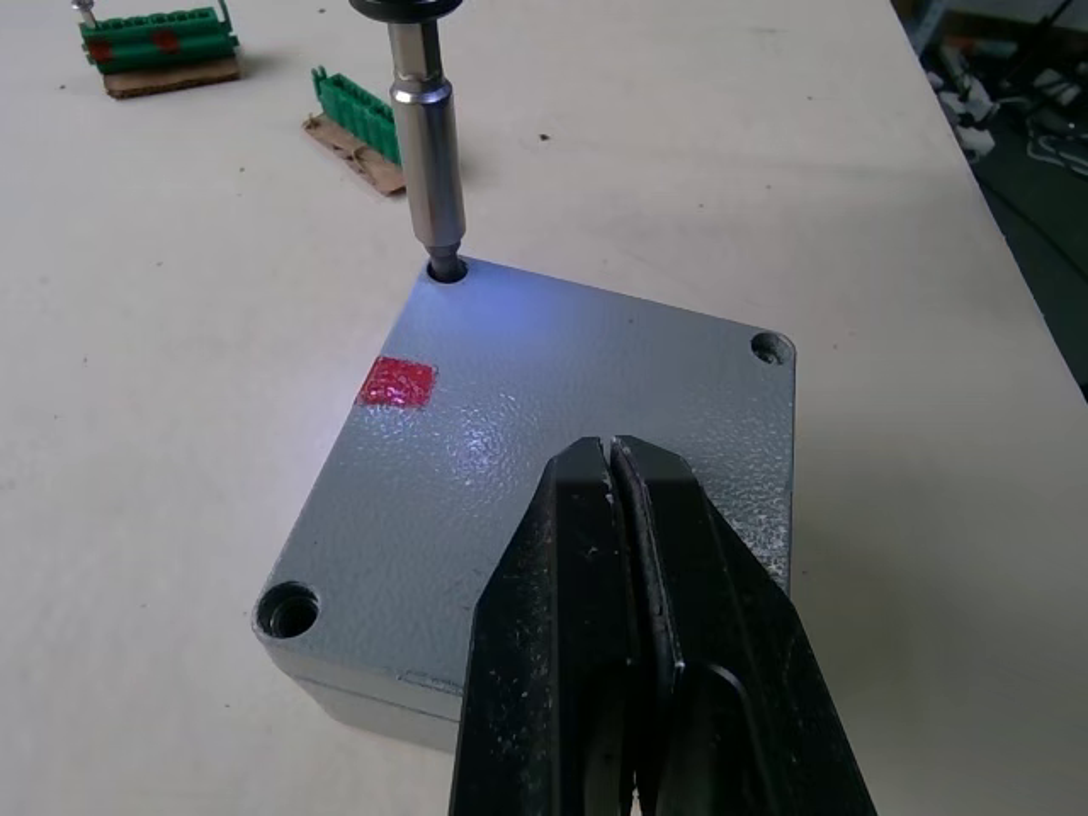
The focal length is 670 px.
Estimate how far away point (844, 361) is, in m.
0.197
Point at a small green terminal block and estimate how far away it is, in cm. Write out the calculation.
Position in the image: (349, 106)
Endpoints: (347, 129), (371, 94)
Span in the image = √((371 - 347)² + (129 - 94)²) = 42 px
Physical span ≈ 1.4 cm
Depth = focal length × physical span / span in the image = 670 × 1.4 / 42 = 22.3 cm
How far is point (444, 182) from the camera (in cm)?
10.5
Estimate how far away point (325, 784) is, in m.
0.124
